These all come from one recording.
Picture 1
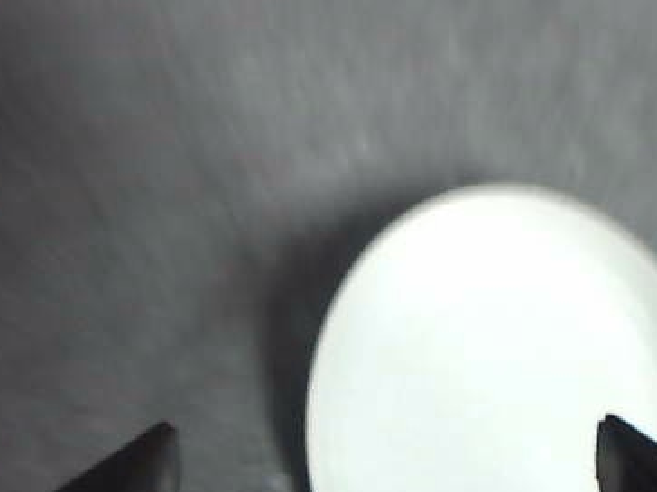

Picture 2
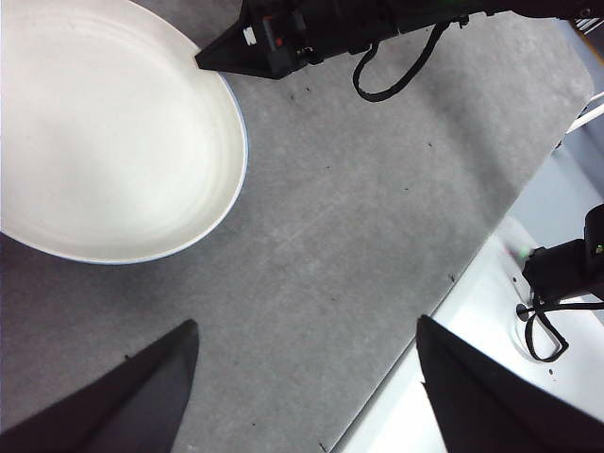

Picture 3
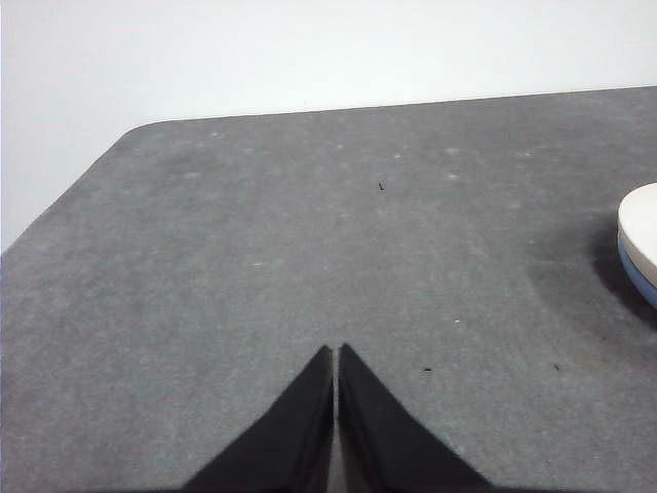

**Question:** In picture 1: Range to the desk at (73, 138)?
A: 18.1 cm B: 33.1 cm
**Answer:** B

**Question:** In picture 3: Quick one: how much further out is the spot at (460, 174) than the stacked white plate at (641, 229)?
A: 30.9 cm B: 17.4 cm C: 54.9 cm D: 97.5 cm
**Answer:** B

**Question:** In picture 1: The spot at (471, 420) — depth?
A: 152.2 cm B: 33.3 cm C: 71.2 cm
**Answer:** B

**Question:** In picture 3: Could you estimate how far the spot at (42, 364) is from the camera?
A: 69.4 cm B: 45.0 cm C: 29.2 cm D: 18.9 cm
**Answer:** C

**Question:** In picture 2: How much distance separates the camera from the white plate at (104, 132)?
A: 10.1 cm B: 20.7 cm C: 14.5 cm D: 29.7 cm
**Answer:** D

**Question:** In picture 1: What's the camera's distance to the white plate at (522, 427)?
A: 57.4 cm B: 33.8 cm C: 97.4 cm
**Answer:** B

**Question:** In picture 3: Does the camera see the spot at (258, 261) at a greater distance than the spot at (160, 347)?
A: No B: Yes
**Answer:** B

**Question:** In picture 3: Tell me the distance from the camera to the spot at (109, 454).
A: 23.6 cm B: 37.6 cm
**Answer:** A

